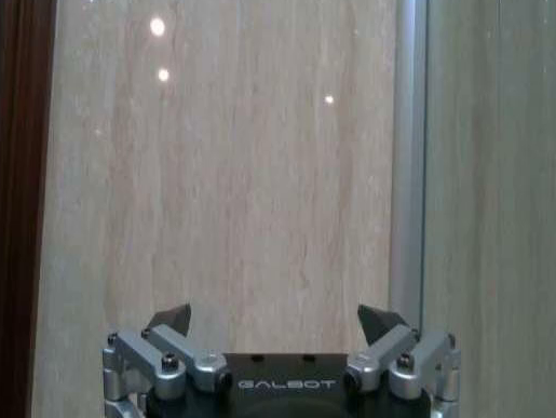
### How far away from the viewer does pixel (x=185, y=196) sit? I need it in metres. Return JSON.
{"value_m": 0.468}

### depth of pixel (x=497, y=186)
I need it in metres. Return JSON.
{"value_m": 0.622}

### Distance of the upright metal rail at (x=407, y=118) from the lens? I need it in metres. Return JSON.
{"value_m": 0.547}

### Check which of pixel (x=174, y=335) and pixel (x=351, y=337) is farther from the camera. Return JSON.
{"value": "pixel (x=351, y=337)"}

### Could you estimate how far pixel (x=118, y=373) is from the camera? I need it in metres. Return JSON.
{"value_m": 0.142}

